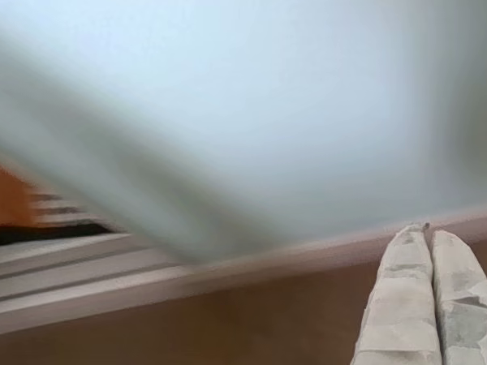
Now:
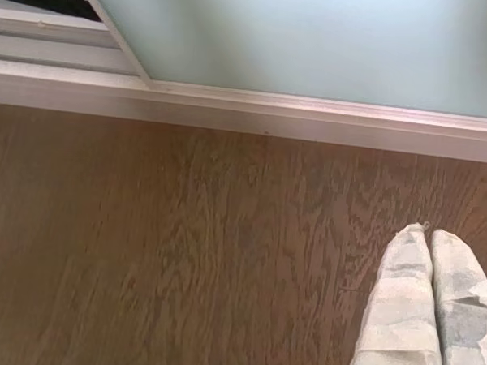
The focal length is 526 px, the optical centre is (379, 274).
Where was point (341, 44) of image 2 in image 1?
[342, 195]
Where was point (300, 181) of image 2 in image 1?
[344, 306]
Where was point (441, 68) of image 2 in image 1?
[434, 185]
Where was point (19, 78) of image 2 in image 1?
[90, 296]
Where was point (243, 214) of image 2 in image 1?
[305, 351]
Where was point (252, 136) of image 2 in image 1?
[291, 278]
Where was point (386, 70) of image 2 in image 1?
[388, 200]
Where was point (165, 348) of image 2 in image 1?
out of view
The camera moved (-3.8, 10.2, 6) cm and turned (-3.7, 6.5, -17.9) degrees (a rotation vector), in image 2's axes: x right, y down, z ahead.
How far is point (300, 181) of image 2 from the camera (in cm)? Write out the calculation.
Match in image 1: (344, 306)
Lens distortion: small
Without the rotation = (344, 306) rotated by (3.7, -6.5, 17.9) degrees = (281, 251)
Disparity in y = 251 − 181 = 70 px
Pixels from centre = 251 − 274 = -23 px
Depth = (focal length × move down − pixels from centre × move ahead) / disparity = (526 × 10.2 − (-23) × 6) / 70 = (5365.2 − (-138)) / 70 = 5503.2 / 70 = 78.6 cm
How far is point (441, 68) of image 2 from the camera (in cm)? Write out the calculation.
Match in image 1: (434, 185)
Lens distortion: small
Without the rotation = (434, 185) rotated by (3.7, -6.5, 17.9) degrees = (405, 163)
Disparity in y = 163 − 68 = 95 px
Pixels from centre = 163 − 274 = -111 px
Depth = (focal length × move down − pixels from centre × move ahead) / disparity = (526 × 10.2 − (-111) × 6) / 95 = (5365.2 − (-666)) / 95 = 6031.2 / 95 = 63.5 cm
